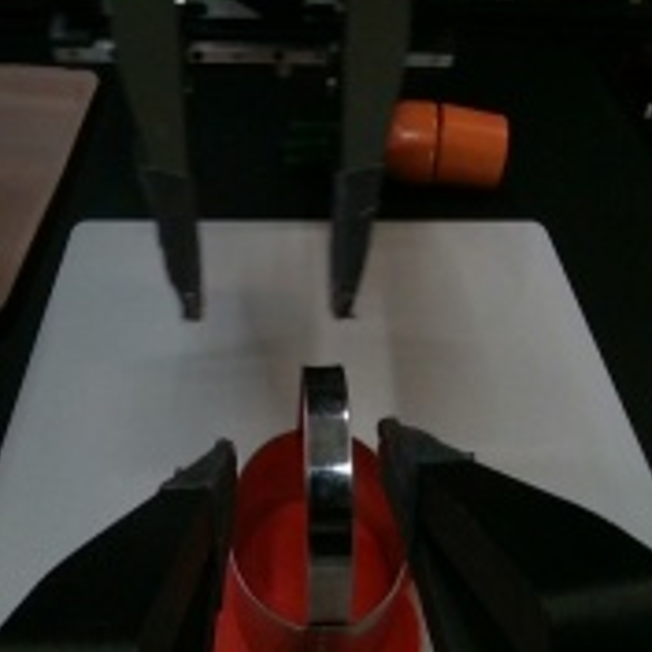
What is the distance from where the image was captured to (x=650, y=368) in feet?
0.907

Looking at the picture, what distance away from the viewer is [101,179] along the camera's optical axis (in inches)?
13.93

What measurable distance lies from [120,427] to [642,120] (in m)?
0.388

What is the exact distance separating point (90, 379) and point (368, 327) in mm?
130

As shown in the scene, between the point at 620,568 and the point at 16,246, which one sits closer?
the point at 620,568

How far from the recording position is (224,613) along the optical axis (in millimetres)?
180

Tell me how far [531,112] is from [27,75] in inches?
14.33

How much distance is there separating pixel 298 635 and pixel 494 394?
0.141 m

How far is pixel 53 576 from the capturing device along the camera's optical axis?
0.083 metres

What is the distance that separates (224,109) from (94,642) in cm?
37.6

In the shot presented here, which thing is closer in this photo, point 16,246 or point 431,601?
point 431,601

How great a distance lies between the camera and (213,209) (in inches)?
13.36

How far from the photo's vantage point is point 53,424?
23.9 centimetres

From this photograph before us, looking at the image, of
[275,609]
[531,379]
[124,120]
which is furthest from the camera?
[124,120]

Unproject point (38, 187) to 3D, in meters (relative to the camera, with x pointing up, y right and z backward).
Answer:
(0.062, -0.172, -0.341)

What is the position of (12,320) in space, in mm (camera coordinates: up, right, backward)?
(2, -154, -277)

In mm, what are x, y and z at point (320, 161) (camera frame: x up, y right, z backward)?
(75, -4, -358)

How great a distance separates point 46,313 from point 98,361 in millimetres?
40

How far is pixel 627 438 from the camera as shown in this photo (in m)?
0.249

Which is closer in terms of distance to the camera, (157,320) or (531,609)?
(531,609)

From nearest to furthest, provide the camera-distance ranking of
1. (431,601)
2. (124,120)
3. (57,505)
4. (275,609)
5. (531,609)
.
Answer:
1. (531,609)
2. (431,601)
3. (275,609)
4. (57,505)
5. (124,120)

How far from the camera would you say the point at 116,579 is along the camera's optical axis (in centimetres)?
8.2

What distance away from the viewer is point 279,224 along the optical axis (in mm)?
331
